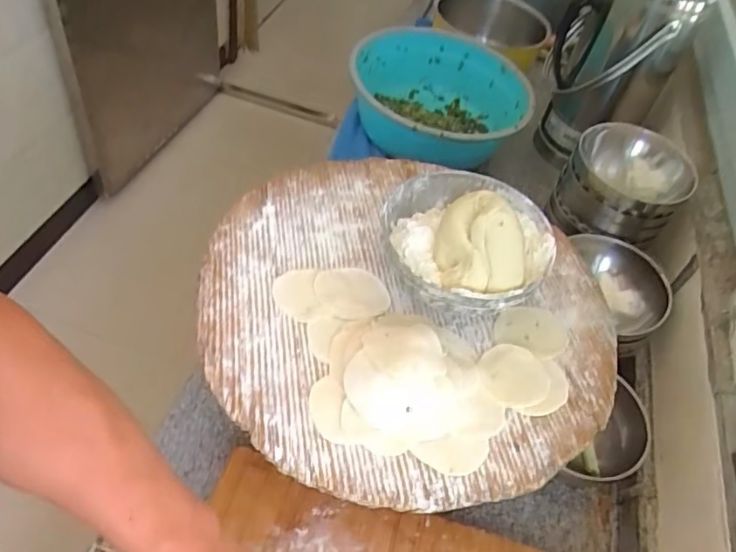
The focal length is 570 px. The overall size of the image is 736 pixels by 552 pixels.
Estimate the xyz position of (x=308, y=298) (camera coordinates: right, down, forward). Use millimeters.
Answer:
(-59, 22, 565)

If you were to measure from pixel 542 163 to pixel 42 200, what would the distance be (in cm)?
128.0

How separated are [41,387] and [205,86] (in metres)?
2.044

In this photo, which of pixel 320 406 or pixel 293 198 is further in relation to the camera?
pixel 293 198

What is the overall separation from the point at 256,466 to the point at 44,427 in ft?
0.781

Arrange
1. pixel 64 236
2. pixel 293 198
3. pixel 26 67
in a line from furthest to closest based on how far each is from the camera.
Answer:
pixel 64 236, pixel 26 67, pixel 293 198

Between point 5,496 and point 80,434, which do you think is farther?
point 5,496

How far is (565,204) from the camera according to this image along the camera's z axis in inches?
28.32

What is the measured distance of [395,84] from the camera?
1.024 m

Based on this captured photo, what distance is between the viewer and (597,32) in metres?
0.799

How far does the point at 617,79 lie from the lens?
806mm

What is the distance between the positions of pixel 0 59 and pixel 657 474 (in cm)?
150.0

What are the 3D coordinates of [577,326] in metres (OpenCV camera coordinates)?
(0.216, 0.052, 0.587)

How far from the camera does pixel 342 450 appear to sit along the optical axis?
0.470 m

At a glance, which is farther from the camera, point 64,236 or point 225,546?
point 64,236

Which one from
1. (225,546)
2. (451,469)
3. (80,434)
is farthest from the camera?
(451,469)

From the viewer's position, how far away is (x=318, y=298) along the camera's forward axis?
1.821ft

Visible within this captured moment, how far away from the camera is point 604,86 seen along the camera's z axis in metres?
0.824

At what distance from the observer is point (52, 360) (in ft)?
1.172

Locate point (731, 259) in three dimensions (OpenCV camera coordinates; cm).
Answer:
(40.8, -1.8, 63.8)

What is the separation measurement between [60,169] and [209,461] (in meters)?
1.238

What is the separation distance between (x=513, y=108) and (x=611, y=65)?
161mm

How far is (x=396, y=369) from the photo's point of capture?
1.587 feet
